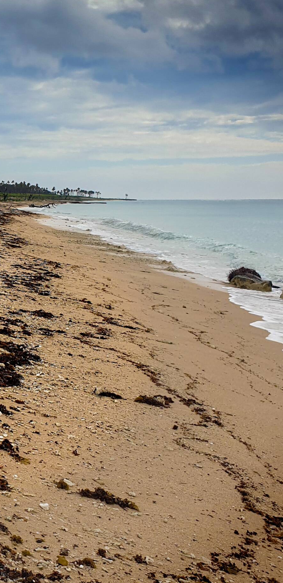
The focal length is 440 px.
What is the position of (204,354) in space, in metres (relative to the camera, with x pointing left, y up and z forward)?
(-1.08, -1.08, 7.61)

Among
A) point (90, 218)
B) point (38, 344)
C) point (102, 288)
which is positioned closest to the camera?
point (38, 344)

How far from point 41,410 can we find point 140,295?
7.60 m

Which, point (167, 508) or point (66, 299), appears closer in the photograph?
point (167, 508)

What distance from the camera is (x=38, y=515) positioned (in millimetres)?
2996

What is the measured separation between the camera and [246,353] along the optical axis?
26.9 feet

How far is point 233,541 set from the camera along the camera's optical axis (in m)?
3.35

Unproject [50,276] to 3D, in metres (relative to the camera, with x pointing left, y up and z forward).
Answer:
(2.39, 0.38, 11.49)

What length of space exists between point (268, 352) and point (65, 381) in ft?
15.5

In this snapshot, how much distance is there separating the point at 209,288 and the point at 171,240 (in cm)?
2051

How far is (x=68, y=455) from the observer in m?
3.80

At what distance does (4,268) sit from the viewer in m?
11.1

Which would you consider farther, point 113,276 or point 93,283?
point 113,276

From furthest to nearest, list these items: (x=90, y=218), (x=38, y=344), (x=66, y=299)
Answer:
1. (x=90, y=218)
2. (x=66, y=299)
3. (x=38, y=344)

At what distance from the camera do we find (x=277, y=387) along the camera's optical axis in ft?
22.0

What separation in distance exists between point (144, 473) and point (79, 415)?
95 centimetres

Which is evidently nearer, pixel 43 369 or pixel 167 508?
pixel 167 508

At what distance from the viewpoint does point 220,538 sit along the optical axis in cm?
336

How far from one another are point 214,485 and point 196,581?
1138 mm

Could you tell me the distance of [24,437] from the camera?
12.6ft

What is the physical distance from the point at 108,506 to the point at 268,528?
4.29 ft

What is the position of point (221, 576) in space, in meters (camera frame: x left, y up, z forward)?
(-0.52, -1.86, 2.98)

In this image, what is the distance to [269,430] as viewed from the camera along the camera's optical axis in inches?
207
